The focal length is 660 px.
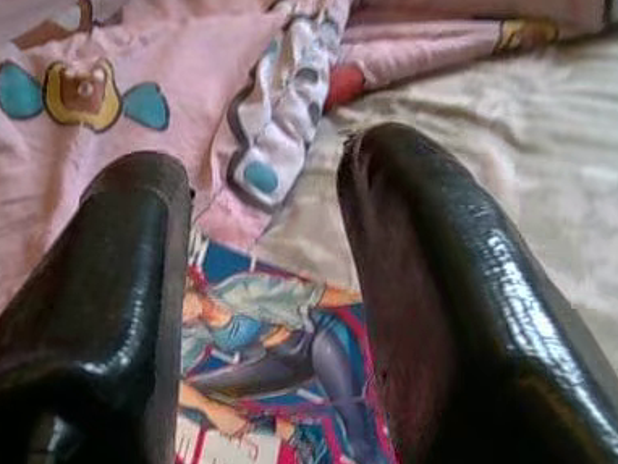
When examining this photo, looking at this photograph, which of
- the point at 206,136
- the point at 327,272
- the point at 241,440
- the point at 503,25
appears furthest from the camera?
the point at 503,25

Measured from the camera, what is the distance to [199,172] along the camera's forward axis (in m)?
0.506

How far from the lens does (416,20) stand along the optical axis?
67.0cm

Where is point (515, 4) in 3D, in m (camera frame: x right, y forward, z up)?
(0.197, 0.662, 0.219)

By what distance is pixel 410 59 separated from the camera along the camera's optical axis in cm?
62.4

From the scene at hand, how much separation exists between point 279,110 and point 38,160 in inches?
7.68

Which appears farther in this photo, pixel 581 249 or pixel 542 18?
pixel 542 18

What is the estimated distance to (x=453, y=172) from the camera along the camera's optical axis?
0.083 meters

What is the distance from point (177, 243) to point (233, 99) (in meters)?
0.482

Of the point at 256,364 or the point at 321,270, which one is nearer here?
the point at 256,364

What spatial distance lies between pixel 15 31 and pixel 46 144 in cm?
24.0

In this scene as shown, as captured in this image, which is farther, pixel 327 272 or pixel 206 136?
pixel 206 136

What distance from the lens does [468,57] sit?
64.5 centimetres

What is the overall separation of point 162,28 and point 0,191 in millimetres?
221

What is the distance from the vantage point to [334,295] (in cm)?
42.2

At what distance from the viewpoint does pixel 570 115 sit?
1.932 feet

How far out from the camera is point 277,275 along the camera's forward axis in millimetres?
436

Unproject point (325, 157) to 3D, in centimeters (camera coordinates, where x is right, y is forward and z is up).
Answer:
(1.2, 55.3, 6.1)

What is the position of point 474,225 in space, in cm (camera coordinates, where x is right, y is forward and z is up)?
(1.8, 7.4, 0.1)

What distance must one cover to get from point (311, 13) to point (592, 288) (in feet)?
1.098

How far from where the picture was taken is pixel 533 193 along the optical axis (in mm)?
516

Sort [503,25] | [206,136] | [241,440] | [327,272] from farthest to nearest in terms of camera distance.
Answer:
[503,25]
[206,136]
[327,272]
[241,440]

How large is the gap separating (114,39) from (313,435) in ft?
1.287
